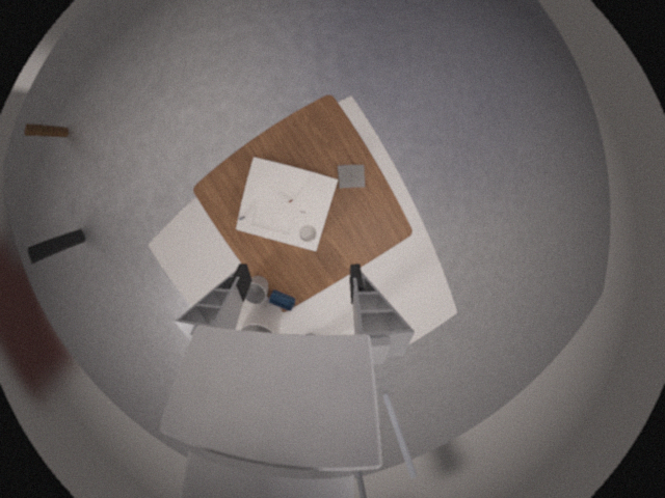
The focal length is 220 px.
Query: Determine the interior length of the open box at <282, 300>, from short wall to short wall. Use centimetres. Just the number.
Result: 6.4
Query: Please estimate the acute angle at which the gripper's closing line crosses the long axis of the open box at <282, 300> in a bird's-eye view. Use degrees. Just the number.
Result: 27
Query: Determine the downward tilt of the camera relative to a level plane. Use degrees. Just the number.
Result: 74
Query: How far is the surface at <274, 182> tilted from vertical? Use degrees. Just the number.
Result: 90
